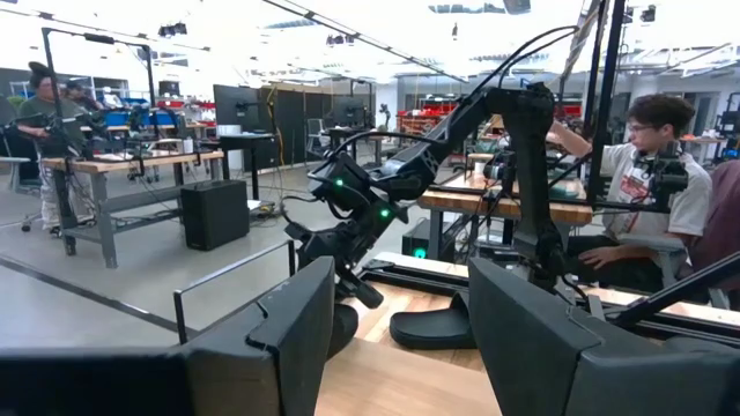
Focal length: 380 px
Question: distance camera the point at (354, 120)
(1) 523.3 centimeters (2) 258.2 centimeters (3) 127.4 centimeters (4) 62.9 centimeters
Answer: 1

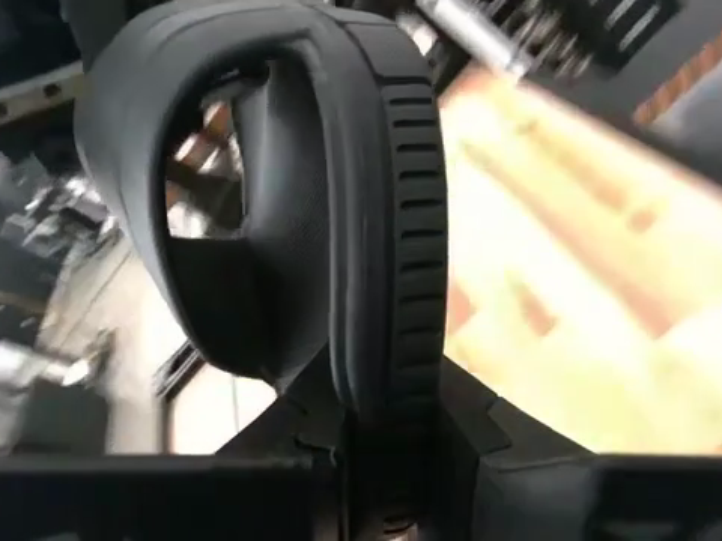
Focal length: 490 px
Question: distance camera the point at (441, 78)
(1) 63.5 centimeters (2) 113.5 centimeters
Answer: 1

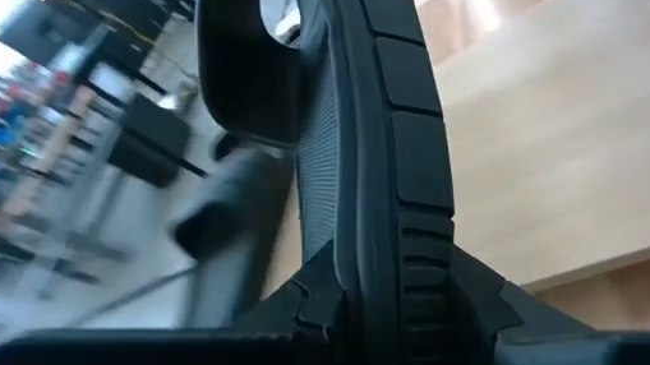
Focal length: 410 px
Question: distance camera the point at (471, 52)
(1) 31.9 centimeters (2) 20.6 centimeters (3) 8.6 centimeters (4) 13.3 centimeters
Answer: 1

